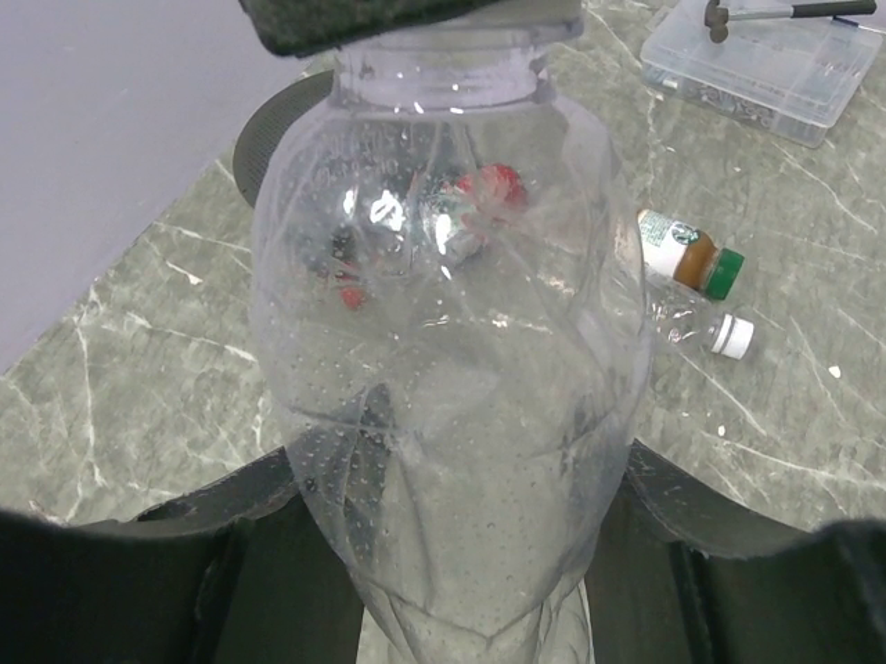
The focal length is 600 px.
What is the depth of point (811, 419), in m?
0.45
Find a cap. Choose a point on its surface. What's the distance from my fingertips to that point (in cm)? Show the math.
Where the fingertips would meet: pixel (483, 406), depth ≈ 14.9 cm
Cap: pixel (715, 289), depth ≈ 48.8 cm
Ahead = object depth − fingertip depth = 48.8 − 14.9 = 33.9 cm
Right of the fingertips ≈ 17.5 cm
Down from the fingertips ≈ -5.5 cm
Total distance = √(ahead² + right² + down²) = √(33.9² + 17.5² + (-5.5)²) = 38.5 cm
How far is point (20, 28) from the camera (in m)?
0.45
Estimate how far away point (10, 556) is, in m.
0.04
